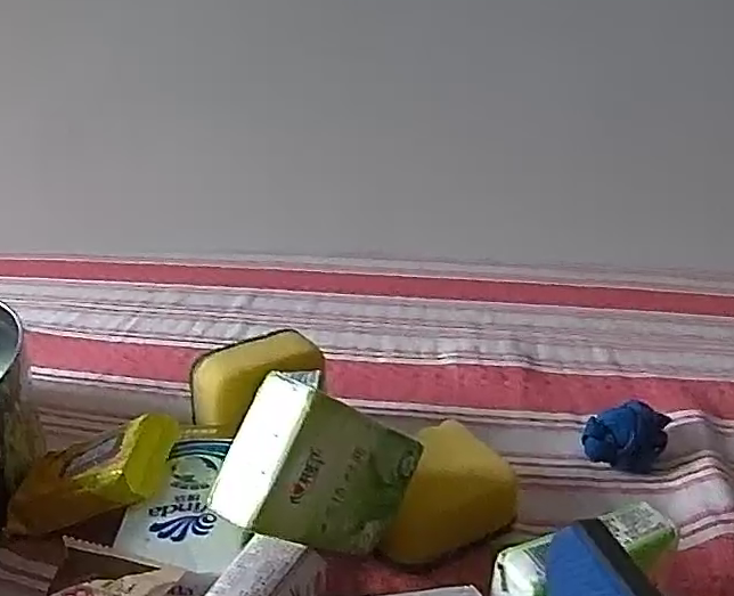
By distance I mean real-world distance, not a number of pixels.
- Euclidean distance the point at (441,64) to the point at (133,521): 45.5 centimetres
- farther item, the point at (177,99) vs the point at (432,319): the point at (177,99)
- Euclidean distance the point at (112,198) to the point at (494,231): 35.8 centimetres
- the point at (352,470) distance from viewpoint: 23.1 centimetres
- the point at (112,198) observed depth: 63.5 centimetres
